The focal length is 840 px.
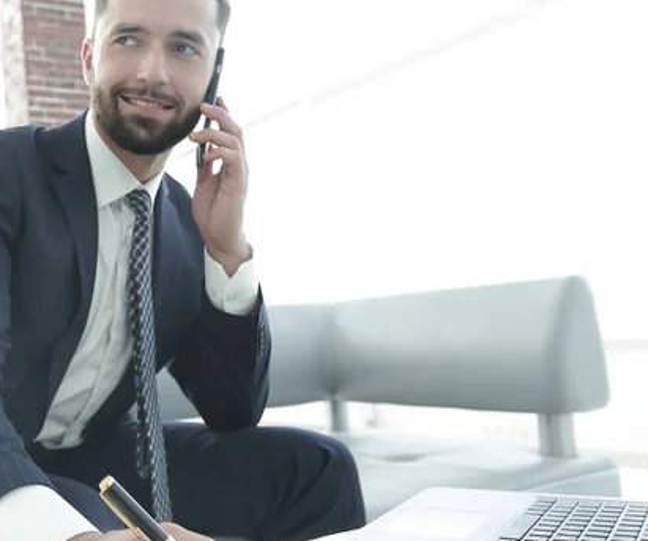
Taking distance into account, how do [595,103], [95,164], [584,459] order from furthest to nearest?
1. [595,103]
2. [584,459]
3. [95,164]

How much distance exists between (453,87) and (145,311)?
12.3 feet

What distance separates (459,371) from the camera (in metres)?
2.11

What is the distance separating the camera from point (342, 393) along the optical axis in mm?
2500

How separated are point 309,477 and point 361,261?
13.3 feet

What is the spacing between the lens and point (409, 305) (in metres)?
2.30

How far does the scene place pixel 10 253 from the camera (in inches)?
47.0

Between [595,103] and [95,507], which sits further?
[595,103]

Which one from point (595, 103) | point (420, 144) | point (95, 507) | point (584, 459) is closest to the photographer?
point (95, 507)

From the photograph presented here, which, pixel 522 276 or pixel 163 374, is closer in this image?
pixel 163 374

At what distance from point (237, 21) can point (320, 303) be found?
471 cm

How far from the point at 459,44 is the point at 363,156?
3.23ft

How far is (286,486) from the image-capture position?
4.44ft

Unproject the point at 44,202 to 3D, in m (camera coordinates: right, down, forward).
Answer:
(-0.42, -0.10, 1.24)

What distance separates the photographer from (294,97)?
6099 millimetres

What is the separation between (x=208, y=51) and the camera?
1516 mm

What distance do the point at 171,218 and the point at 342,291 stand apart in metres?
4.11

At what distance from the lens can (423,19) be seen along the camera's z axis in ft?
16.0

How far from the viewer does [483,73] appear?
4530mm

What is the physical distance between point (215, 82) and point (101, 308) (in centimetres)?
49

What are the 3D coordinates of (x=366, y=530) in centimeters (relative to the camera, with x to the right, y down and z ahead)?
(5, 30, 95)

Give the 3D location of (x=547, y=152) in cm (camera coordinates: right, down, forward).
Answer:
(108, -57, 416)

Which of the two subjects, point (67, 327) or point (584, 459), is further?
point (584, 459)
